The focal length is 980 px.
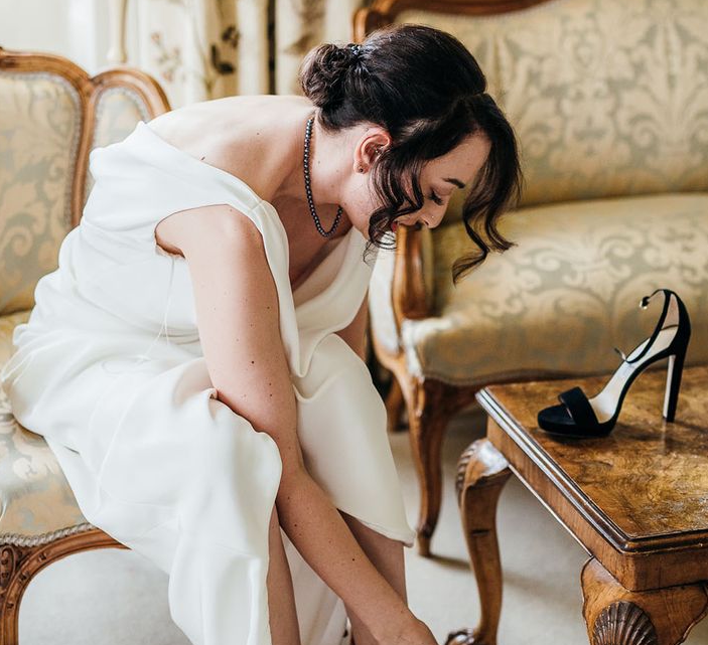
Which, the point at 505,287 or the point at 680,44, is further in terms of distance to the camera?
the point at 680,44

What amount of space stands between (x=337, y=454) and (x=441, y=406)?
68 cm

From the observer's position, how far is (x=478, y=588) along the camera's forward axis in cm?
172

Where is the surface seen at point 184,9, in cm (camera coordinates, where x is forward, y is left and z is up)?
(248, 43, 79)

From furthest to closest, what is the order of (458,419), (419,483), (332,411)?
1. (458,419)
2. (419,483)
3. (332,411)

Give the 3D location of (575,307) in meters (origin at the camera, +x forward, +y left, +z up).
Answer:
(2.13, -0.48, 0.03)

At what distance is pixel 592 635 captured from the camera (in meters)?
1.22

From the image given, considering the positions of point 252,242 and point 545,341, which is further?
point 545,341

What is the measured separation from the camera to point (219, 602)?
130 centimetres

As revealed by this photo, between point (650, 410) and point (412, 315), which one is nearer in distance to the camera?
point (650, 410)

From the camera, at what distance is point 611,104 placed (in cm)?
266

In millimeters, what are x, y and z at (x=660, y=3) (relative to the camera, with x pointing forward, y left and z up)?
(2716, -852, 888)

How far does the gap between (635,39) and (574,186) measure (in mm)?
437

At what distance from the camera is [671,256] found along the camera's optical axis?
2238 millimetres

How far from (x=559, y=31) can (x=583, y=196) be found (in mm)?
452

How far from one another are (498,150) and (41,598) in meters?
1.28

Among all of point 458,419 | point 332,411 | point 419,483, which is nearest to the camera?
point 332,411

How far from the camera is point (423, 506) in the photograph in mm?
2131

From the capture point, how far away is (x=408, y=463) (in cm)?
255

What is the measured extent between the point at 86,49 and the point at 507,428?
1.80 meters

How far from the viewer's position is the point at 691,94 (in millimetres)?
2707

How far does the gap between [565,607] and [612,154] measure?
1.30 meters

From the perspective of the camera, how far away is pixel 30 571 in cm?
145
